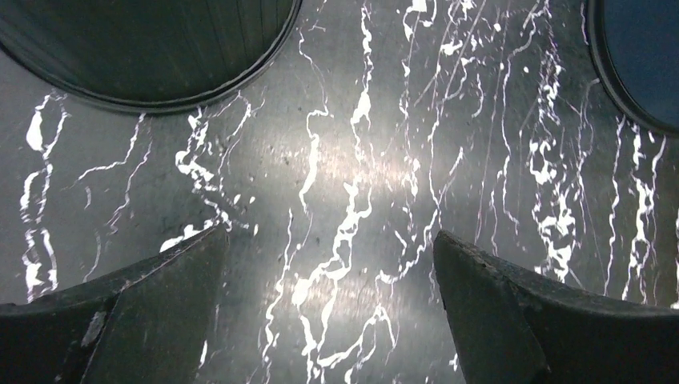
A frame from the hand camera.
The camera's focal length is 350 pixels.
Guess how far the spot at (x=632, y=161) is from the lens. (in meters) 0.356 meters
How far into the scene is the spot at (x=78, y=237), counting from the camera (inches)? 9.8 inches
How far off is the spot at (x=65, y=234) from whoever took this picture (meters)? 0.247 meters
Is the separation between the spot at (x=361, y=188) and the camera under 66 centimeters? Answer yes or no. yes
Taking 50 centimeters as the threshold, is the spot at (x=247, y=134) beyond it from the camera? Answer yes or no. no
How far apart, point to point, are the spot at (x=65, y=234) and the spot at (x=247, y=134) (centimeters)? 14.9 centimeters
